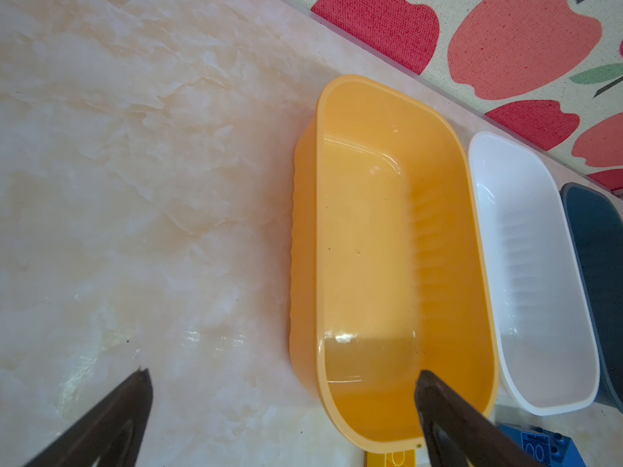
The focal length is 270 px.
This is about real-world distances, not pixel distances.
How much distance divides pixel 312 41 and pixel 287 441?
0.357 meters

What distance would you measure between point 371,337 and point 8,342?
250 mm

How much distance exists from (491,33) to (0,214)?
0.525 metres

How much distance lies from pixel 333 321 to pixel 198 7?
11.50 inches

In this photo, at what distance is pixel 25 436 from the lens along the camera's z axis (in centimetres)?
13.2

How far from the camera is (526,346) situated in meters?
0.351

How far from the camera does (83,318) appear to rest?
15.3 cm

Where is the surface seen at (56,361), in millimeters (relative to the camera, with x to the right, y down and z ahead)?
(-147, 69, 144)

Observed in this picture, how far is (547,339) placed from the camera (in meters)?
0.339

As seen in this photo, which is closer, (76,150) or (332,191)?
(76,150)

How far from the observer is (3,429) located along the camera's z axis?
128mm

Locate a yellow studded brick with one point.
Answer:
(392,463)

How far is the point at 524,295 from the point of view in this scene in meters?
0.361

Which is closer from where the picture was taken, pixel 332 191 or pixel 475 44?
pixel 332 191

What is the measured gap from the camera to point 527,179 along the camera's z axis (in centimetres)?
36.0

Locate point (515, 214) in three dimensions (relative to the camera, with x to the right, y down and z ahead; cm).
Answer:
(25.7, -2.3, 37.8)

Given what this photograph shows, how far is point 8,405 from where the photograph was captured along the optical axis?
13.0 cm

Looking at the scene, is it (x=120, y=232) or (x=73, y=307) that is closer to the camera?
(x=73, y=307)

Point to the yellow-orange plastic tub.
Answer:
(303, 242)
